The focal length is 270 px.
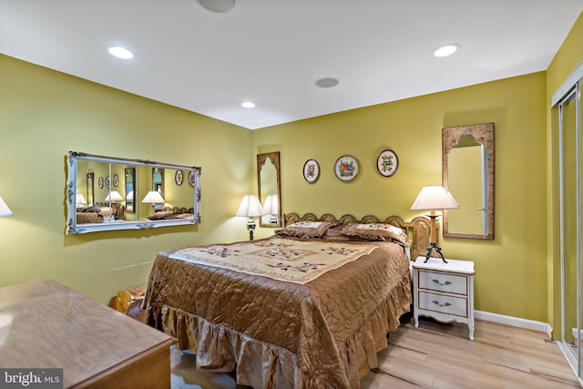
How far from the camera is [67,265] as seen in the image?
254cm

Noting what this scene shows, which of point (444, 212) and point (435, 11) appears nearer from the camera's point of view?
point (435, 11)

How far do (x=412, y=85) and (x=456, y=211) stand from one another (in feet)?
4.76

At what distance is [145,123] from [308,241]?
7.70ft

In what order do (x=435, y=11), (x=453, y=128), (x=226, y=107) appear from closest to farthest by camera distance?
(x=435, y=11)
(x=453, y=128)
(x=226, y=107)

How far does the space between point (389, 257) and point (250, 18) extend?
86.1 inches

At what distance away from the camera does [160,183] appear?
10.9ft

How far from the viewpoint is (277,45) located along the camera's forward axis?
2135mm

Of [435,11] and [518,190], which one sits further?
[518,190]

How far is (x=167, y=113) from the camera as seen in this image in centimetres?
341

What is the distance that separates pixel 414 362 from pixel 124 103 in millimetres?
3715

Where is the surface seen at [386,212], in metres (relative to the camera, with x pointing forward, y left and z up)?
(3.39, -1.18, -0.23)

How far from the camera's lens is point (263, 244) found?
9.59 feet

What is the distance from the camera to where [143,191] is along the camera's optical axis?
10.3 ft

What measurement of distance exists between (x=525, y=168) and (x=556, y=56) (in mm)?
990

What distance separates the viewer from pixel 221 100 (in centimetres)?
331

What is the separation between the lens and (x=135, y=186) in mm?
3057

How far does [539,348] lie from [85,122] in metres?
4.60

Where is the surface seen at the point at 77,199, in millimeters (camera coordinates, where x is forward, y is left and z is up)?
(2604, 2037, -43)

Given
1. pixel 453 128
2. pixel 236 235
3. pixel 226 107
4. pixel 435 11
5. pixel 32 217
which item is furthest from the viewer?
pixel 236 235

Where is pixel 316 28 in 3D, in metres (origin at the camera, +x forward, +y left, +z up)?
(1.93, -0.18, 1.17)

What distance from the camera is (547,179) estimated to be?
101 inches

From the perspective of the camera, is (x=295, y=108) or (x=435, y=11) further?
(x=295, y=108)
